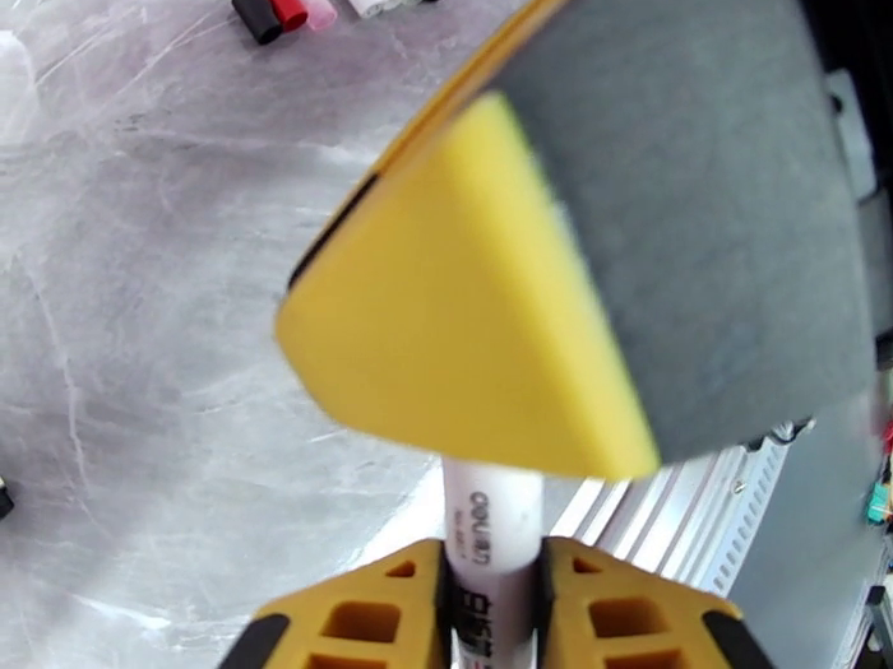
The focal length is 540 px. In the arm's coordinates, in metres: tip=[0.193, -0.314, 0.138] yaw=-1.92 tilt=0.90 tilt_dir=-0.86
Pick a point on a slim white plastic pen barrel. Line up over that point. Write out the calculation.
Slim white plastic pen barrel: at (491, 551)
Spot straight below the gripper: (329, 492)
Gap right in the picture ≈ -0.013 m (measured parallel to the ground, though from here the point appears right of the landing spot)
Gap up in the picture ≈ 0.006 m (measured parallel to the ground, though from here the point appears below the landing spot)
Picture right, in the arm's axes = (cos(yaw), sin(yaw)) = (cos(-1.92), sin(-1.92)) = (-0.342, -0.940)
Picture up, in the arm's axes = (-sin(yaw), cos(yaw)) = (0.940, -0.342)
Move = gap right × picture right + gap up × picture up = -0.013 × (-0.342, -0.940) + 0.006 × (0.940, -0.342) = (0.010, 0.010) m
Goal = tip + move = (0.193, -0.314) + (0.010, 0.010) = (0.203, -0.304) m
Length of the move = √(0.010² + 0.010²) = 0.014 m
Lined up before the move (within 0.02 m)? 0.014 < 0.02, so yes
